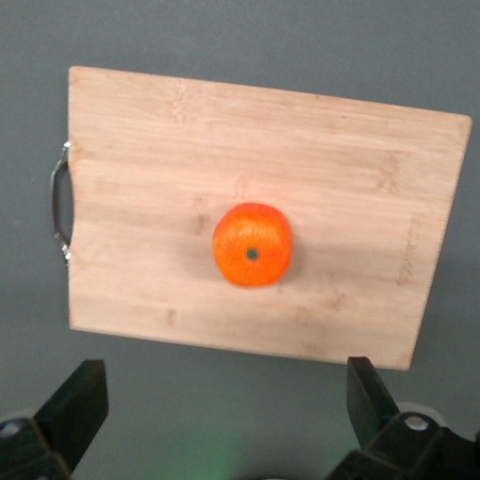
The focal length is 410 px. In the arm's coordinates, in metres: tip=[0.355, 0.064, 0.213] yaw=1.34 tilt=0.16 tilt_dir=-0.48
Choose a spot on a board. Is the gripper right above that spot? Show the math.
Board: at (169, 150)
Going straight down, the gripper lands at: (248, 262)
Gap right in the picture ≈ -0.068 m
Gap up in the picture ≈ 0.083 m
Picture right, in the arm's axes = (cos(yaw), sin(yaw)) = (cos(1.34), sin(1.34)) = (0.229, 0.973)
Picture up, in the arm's axes = (-sin(yaw), cos(yaw)) = (-0.973, 0.229)
Move = gap right × picture right + gap up × picture up = -0.068 × (0.229, 0.973) + 0.083 × (-0.973, 0.229) = (-0.096, -0.047) m
Goal = tip + move = (0.355, 0.064) + (-0.096, -0.047) = (0.259, 0.017) m
Length of the move = √((-0.096)² + (-0.047)²) = 0.107 m
Lined up (within 0.02 m)? 0.107 ≥ 0.02, so no
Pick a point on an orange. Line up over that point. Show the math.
Orange: at (252, 235)
Going straight down, the gripper lands at: (248, 262)
Gap right in the picture ≈ 0.004 m
Gap up in the picture ≈ 0.021 m
Picture right, in the arm's axes = (cos(yaw), sin(yaw)) = (cos(1.34), sin(1.34)) = (0.229, 0.973)
Picture up, in the arm's axes = (-sin(yaw), cos(yaw)) = (-0.973, 0.229)
Move = gap right × picture right + gap up × picture up = 0.004 × (0.229, 0.973) + 0.021 × (-0.973, 0.229) = (-0.020, 0.009) m
Goal = tip + move = (0.355, 0.064) + (-0.020, 0.009) = (0.335, 0.073) m
Length of the move = √((-0.020)² + 0.009²) = 0.022 m
Lined up to begin with (within 0.02 m)? 0.022 ≥ 0.02, so no
